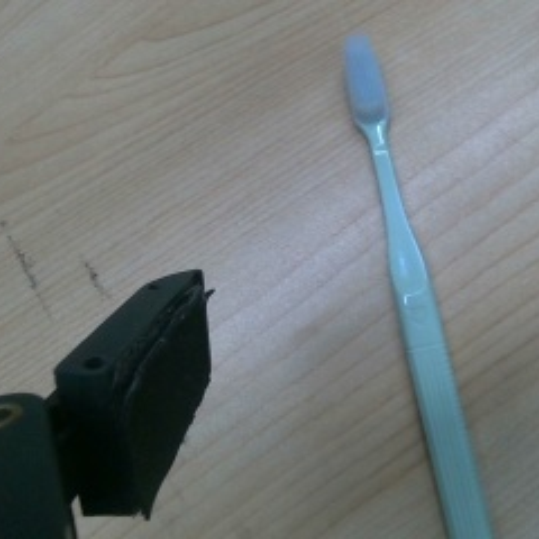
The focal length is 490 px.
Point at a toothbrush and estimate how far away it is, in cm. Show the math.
Location: (412, 293)
Opposite edges: (393, 294), (432, 284)
Apparent size = √((432 − 393)² + (294 − 284)²) = 40 px
Real size ≈ 1.3 cm
Depth = focal length × real size ÷ apparent size = 490 × 1.3 ÷ 40 = 15.9 cm
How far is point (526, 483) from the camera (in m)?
0.15
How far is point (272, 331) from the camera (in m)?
0.16
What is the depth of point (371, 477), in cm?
15.4
